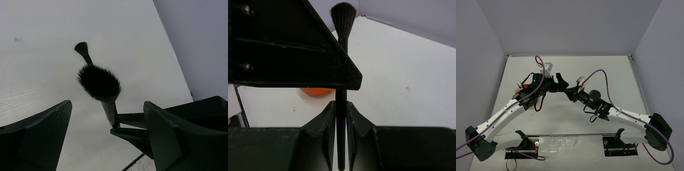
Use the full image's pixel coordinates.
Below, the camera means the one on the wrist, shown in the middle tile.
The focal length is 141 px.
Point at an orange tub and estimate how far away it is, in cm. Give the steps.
Position in the image: (316, 91)
Edge pixels: (302, 92), (331, 92)
Size in the image = 331 - 302 = 29 px
Actual size ≈ 9.1 cm
Depth = focal length · actual size / size in the image = 141 · 9.1 / 29 = 44.2 cm
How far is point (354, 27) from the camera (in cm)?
70.6
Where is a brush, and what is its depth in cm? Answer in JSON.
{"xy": [342, 16], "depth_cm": 12.4}
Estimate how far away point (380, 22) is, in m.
0.693
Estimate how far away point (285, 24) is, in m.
0.082
